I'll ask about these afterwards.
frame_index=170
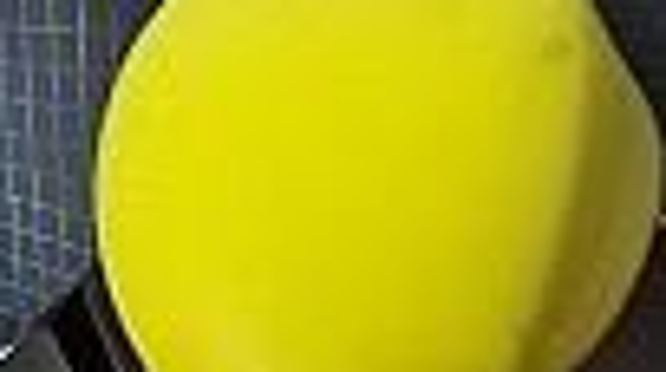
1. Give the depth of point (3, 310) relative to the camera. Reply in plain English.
It's roughly 89.4 cm from the lens.
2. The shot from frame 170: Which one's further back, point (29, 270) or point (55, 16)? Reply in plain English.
point (29, 270)
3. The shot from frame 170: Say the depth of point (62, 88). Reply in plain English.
About 73.6 cm.
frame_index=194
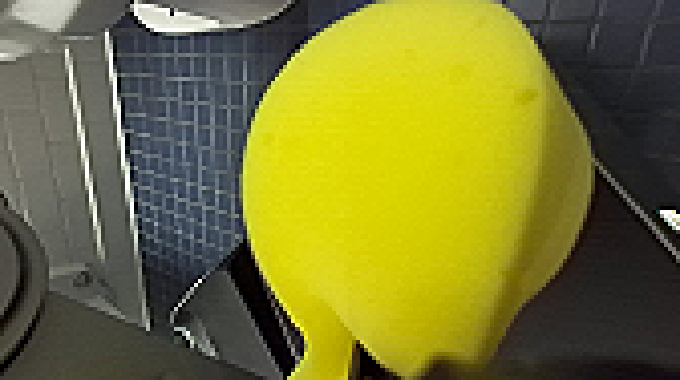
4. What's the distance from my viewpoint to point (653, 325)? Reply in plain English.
Maybe 23.7 cm.
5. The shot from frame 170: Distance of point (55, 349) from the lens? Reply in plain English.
I'd say 45.8 cm.
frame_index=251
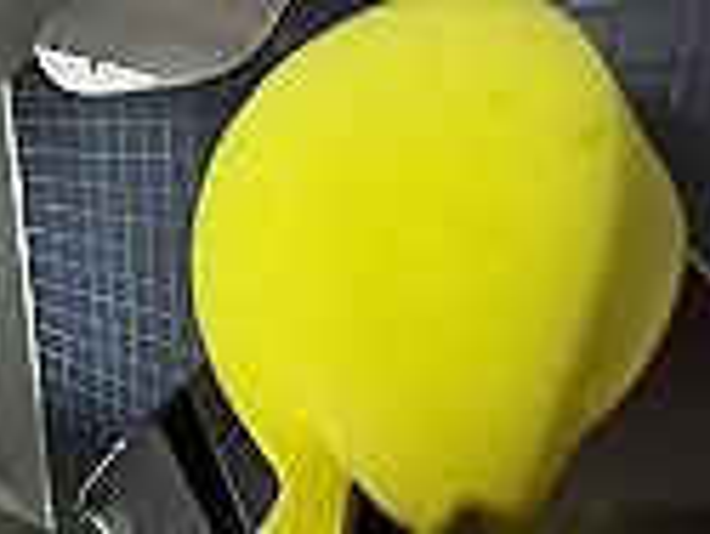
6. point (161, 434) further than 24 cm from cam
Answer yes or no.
yes
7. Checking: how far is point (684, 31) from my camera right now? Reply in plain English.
About 46.1 cm from the camera.
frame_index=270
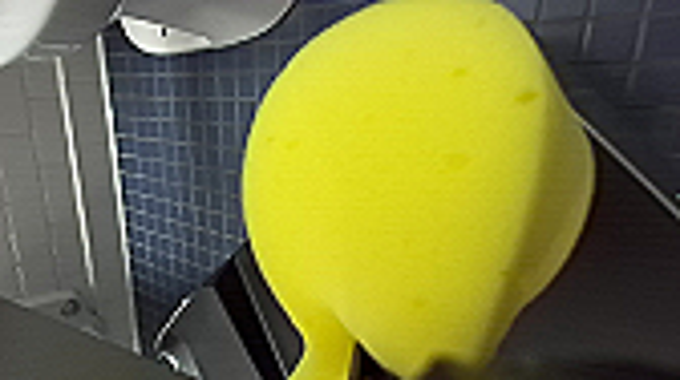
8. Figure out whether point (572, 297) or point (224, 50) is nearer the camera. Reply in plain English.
It looks like point (572, 297) is nearer.
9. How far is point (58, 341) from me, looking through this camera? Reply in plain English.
Close to 20.7 cm.
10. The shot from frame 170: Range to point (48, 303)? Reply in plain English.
Approximately 85.0 cm.
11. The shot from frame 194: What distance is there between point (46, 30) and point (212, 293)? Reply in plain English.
Roughly 37.3 cm in a straight line.
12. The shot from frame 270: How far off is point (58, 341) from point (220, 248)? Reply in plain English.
Looks like 65.1 cm.
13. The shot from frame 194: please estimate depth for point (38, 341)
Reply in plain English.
Looks like 21.1 cm.
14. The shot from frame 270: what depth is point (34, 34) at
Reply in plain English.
About 36.0 cm from the camera.
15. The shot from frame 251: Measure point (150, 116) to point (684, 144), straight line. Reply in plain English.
~69.0 cm
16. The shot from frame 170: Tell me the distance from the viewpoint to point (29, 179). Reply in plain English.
Roughly 79.9 cm from the viewpoint.
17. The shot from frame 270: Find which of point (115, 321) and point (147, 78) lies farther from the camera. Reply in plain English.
point (115, 321)
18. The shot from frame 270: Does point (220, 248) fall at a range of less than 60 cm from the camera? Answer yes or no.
no
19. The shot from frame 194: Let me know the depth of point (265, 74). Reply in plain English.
Point (265, 74) sits about 70.4 cm away.
